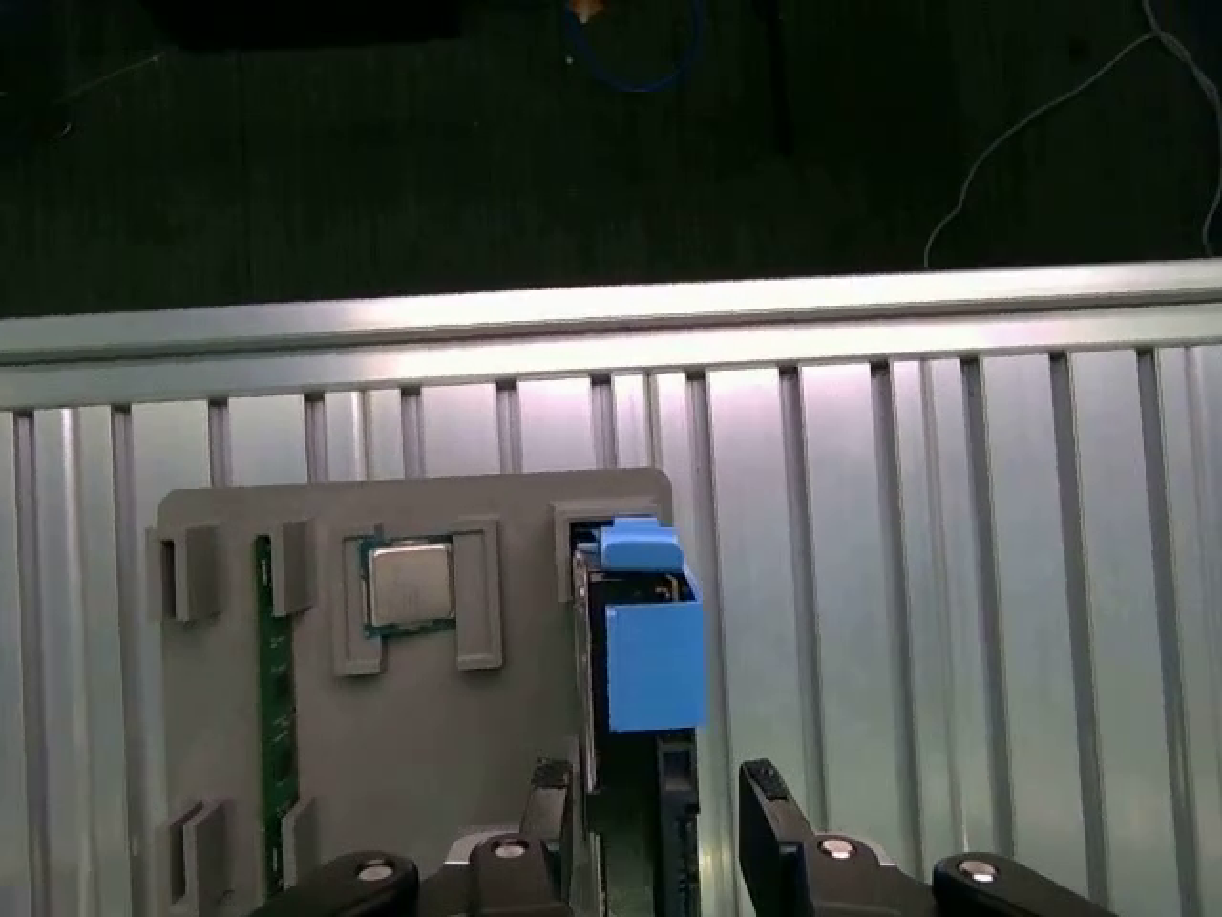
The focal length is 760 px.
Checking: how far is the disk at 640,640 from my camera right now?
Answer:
15.6 cm
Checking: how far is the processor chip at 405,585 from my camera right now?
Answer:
29.3 cm
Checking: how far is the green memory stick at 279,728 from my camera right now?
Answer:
28.6 cm
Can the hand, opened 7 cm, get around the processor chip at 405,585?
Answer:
Yes
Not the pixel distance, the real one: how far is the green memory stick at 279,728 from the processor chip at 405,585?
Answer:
7.1 cm
